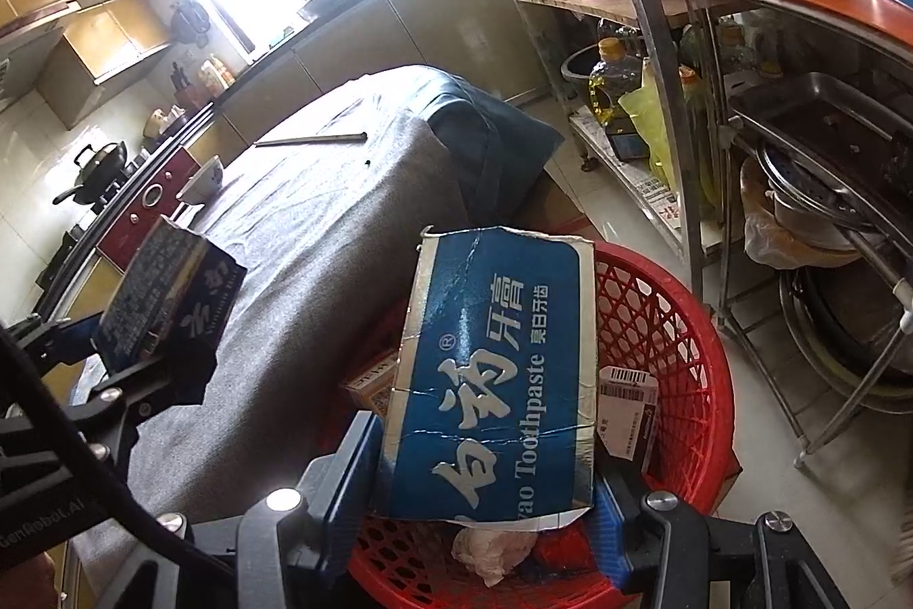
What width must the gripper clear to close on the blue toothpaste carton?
5.3 cm
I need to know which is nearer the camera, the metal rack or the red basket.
the red basket
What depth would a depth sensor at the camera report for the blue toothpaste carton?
10.4 cm
